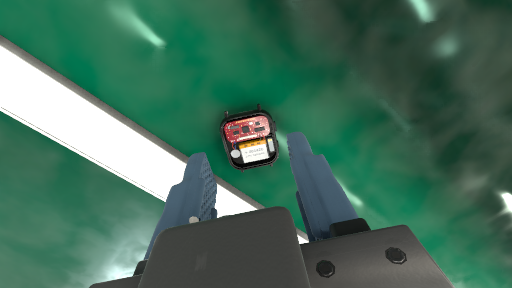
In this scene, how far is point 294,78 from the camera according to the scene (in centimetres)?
16.4

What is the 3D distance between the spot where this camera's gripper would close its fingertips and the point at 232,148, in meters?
0.028

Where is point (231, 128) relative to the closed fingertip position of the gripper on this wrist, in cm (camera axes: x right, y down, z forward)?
(-1.3, -2.2, 1.2)

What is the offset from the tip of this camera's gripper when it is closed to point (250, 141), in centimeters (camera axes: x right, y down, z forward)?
(0.0, -1.3, 2.0)

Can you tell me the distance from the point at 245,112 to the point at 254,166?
43 millimetres

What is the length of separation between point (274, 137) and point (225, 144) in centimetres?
3.5

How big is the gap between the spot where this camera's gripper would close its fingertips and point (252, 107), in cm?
3.9

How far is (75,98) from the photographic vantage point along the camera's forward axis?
15.7 centimetres

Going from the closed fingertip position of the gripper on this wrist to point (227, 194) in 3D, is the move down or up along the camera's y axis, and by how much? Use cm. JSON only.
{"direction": "down", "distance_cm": 3.0}

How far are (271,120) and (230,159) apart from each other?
0.042 m

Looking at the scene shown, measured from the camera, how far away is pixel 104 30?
14.4cm

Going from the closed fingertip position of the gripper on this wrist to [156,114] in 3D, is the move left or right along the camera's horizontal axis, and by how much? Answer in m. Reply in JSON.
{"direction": "left", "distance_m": 0.065}

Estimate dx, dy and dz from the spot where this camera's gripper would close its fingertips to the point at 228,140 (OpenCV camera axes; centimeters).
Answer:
(-1.6, -1.3, 1.7)

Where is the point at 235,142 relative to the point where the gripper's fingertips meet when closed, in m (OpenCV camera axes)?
(-0.011, -0.012, 0.018)

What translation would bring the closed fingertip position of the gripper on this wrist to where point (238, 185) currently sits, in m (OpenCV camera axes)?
(-0.011, 0.023, 0.045)

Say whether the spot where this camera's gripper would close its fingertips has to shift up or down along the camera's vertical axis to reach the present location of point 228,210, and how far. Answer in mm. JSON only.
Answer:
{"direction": "down", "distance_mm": 46}

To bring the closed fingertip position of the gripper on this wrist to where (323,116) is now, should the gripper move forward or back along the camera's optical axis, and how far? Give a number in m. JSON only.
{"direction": "forward", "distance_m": 0.020}

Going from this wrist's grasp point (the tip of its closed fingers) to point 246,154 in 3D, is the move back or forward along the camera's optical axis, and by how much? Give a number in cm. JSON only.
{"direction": "forward", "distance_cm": 2.2}

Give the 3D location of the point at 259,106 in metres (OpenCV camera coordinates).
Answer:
(0.002, -0.025, 0.164)

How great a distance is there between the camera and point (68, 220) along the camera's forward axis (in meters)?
0.206
